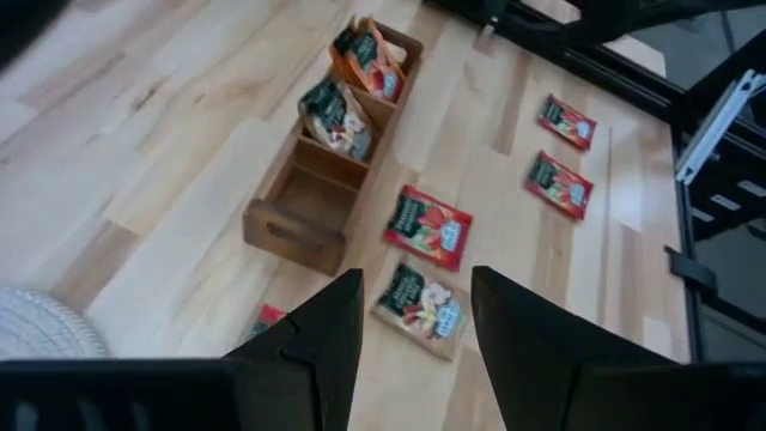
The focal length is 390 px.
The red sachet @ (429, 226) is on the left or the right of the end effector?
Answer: right
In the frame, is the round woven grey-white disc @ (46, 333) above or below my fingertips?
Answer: below
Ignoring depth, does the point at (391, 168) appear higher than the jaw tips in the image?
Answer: yes
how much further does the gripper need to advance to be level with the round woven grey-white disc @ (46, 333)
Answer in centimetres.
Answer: around 10.4 centimetres
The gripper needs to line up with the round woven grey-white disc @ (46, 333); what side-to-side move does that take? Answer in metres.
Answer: left: 0.222 metres
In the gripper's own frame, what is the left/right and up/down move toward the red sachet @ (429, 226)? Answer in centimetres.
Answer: right: 3.0 centimetres / down: 7.4 centimetres
